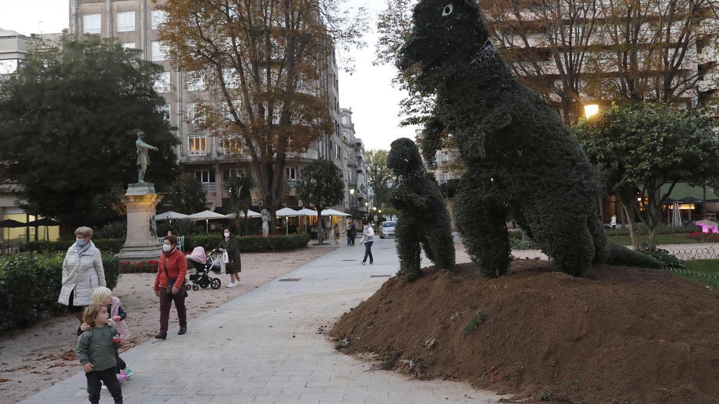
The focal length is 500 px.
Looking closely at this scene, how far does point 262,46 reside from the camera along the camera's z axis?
87.7ft

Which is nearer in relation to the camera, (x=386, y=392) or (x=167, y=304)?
(x=386, y=392)

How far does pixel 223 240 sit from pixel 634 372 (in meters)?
14.4

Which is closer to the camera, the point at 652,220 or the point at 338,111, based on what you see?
the point at 652,220

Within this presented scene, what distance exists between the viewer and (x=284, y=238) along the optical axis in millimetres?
28391

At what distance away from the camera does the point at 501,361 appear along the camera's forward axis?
4.95 metres

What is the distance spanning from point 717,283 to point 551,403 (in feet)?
18.2

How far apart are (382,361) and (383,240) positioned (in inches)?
1458

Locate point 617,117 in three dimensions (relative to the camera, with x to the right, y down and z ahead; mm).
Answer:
(6638, -2174, 12758)

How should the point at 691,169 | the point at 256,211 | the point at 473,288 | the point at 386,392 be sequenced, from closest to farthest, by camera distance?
the point at 386,392 < the point at 473,288 < the point at 691,169 < the point at 256,211

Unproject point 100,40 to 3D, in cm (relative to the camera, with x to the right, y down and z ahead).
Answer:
(-1846, -1155, 3541)

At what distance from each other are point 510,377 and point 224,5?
26.0 m

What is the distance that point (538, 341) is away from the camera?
4.91 metres

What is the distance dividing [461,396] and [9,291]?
7.08 meters

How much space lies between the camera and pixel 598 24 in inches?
826

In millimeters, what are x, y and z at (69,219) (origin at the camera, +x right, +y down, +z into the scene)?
(-19739, 1225, 33781)

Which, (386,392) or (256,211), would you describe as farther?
(256,211)

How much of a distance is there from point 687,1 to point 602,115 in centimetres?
1070

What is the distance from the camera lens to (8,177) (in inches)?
1286

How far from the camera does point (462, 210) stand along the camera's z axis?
6.69m

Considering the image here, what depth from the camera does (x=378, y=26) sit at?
2234 cm

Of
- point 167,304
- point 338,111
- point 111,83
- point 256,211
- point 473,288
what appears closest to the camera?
point 473,288

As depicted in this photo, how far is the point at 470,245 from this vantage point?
678 centimetres
